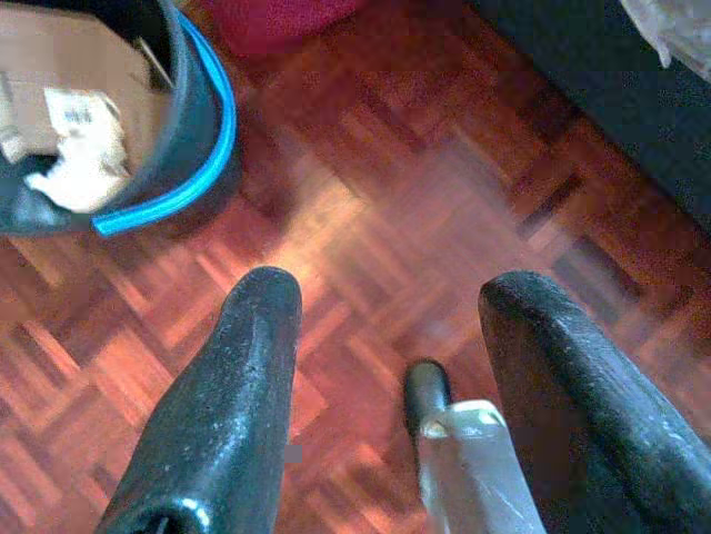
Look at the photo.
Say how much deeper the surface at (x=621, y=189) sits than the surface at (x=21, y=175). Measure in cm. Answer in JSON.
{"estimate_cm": 13}
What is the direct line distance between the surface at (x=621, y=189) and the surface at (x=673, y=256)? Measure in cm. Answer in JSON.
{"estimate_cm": 12}
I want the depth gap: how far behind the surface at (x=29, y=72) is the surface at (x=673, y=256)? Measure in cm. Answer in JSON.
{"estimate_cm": 11}
